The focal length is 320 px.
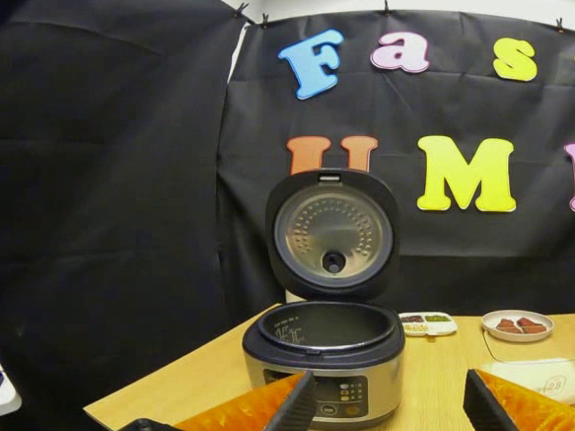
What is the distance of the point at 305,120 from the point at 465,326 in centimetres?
103.5

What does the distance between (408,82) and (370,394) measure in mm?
1223

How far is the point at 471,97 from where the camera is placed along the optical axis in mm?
997

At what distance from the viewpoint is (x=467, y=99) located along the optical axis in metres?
1.005

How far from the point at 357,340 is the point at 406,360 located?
0.188 metres

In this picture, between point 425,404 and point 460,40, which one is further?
point 460,40

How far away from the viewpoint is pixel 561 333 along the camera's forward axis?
1.742 feet

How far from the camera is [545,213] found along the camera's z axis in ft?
2.719

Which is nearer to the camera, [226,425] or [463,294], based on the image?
[226,425]

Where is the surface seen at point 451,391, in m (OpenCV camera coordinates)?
(0.255, 0.347, 0.407)

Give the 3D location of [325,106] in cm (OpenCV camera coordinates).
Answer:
(12.7, -50.6, 121.9)

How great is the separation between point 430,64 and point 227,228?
1.110m

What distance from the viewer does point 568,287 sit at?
0.764 metres

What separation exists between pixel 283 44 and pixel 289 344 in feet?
4.750

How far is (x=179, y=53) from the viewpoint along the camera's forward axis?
1.060 m

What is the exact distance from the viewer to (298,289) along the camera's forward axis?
21.70 inches

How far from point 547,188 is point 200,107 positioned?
1379mm

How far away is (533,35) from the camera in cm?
90.2

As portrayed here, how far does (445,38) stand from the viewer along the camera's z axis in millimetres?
1057

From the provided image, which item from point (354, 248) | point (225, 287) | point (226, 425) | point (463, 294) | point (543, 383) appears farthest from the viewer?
point (225, 287)

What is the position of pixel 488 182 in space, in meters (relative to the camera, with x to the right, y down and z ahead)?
(0.698, -0.147, 0.946)

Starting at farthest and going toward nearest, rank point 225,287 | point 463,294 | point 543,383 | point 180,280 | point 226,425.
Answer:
point 225,287 > point 180,280 > point 463,294 > point 543,383 > point 226,425

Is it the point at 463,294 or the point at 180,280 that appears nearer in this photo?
the point at 463,294
